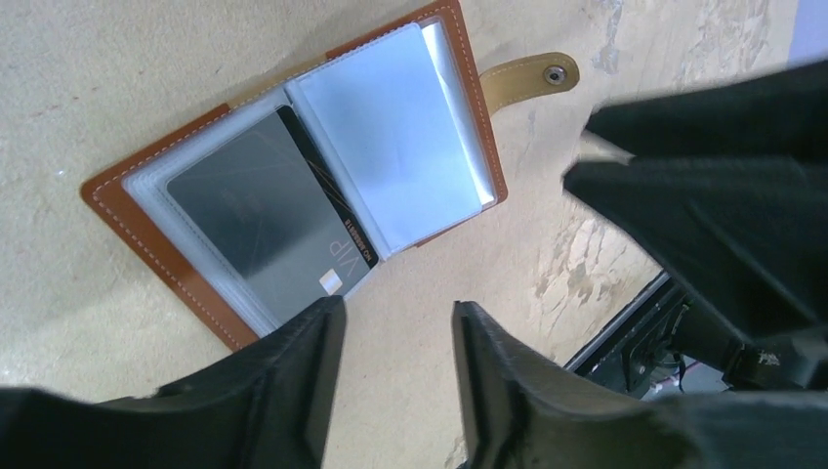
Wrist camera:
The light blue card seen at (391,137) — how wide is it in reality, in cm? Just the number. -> 5.8
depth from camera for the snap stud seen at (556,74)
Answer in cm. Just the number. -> 21.1
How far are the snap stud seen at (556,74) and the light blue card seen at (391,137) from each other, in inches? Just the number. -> 3.7
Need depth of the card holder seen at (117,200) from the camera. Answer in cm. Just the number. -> 14.2
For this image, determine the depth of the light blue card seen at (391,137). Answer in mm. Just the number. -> 185
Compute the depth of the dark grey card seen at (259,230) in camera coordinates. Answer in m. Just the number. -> 0.162
